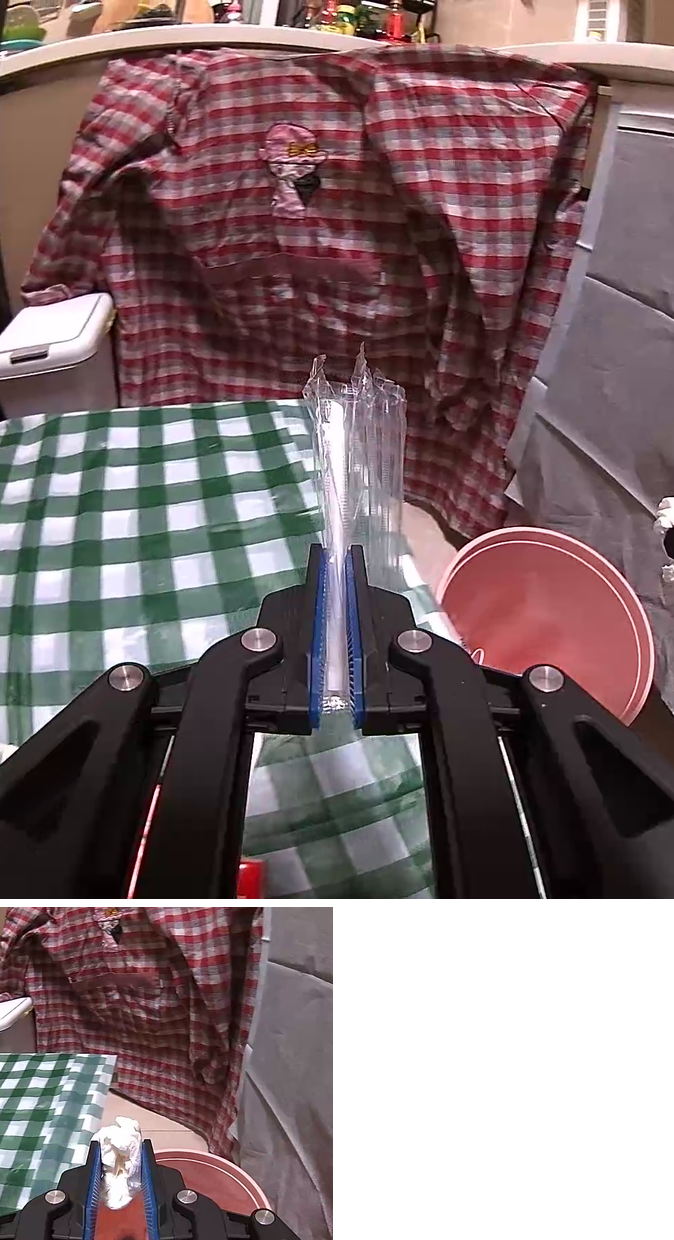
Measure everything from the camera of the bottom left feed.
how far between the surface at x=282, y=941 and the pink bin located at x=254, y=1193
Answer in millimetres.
343 millimetres
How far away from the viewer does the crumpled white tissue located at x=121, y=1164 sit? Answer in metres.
0.120 metres
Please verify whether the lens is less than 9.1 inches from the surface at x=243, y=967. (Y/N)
N
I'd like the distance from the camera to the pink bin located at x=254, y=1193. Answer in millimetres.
307 millimetres
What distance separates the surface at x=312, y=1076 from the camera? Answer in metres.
0.254 metres
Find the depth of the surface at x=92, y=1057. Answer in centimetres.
49.4 centimetres
